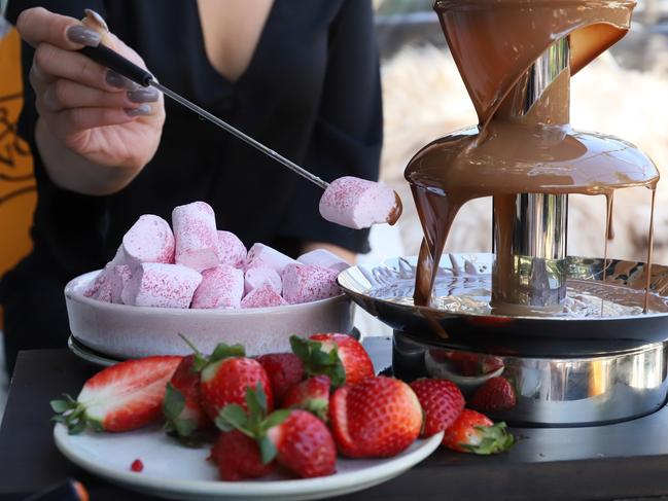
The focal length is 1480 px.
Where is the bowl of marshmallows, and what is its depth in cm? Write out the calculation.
Position in the image: (203, 292)
Opposite edges: (65, 292), (339, 290)
Span in pixels = √((339 − 65)² + (292 − 290)²) = 274 px
True span ≈ 15.7 cm
Depth = focal length × true span / span in pixels = 1480 × 15.7 / 274 = 84.8 cm
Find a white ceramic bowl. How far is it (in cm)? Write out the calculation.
Position in the image: (195, 325)
Opposite edges: (71, 325), (351, 325)
Span in pixels = 351 − 71 = 280 px
True span ≈ 15.7 cm
Depth = focal length × true span / span in pixels = 1480 × 15.7 / 280 = 83.0 cm
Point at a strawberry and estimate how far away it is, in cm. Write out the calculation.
Position in the image: (119, 396)
Opposite edges: (59, 422), (180, 361)
Span in pixels = √((180 − 59)² + (422 − 361)²) = 136 px
True span ≈ 6.7 cm
Depth = focal length × true span / span in pixels = 1480 × 6.7 / 136 = 72.9 cm
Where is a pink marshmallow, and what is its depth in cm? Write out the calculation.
Position in the image: (359, 203)
Opposite edges: (320, 201), (400, 206)
Span in pixels = √((400 − 320)² + (206 − 201)²) = 80 px
True span ≈ 4.8 cm
Depth = focal length × true span / span in pixels = 1480 × 4.8 / 80 = 88.8 cm
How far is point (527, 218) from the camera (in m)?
0.82
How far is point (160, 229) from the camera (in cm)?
88.0
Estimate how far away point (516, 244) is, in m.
0.83
